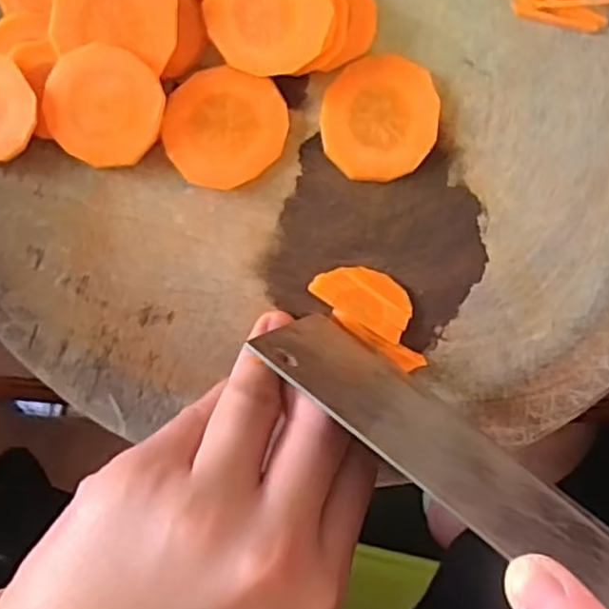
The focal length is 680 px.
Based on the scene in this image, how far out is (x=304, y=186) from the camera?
26.9 centimetres

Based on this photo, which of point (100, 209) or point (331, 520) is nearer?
point (331, 520)

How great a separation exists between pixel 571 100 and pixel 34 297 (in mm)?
226

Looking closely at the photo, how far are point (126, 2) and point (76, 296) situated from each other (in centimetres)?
11.3

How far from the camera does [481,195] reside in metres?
0.265

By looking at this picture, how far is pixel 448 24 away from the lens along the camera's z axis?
26.8 centimetres

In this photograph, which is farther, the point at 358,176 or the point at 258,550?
the point at 358,176

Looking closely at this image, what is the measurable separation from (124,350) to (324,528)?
0.367ft

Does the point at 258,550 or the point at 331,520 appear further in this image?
the point at 331,520

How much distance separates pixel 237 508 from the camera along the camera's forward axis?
18.7cm

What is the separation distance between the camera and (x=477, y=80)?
266mm

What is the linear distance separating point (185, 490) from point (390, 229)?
0.427 ft

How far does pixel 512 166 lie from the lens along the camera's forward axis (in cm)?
26.4

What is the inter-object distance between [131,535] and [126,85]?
162 mm

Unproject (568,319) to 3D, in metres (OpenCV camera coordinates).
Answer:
(0.103, 0.006, 0.260)

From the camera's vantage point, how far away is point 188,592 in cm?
17.6

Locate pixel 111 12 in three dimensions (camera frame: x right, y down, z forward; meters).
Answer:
(-0.072, -0.109, 0.252)

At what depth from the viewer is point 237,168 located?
26.6 cm

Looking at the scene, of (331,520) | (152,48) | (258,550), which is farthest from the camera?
(152,48)

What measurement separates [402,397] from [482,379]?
4.8 centimetres

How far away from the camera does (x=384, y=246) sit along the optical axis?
0.266m

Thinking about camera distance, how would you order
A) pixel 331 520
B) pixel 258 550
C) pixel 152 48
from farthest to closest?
pixel 152 48
pixel 331 520
pixel 258 550

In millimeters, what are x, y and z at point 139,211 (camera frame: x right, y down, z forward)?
(-66, -37, 272)
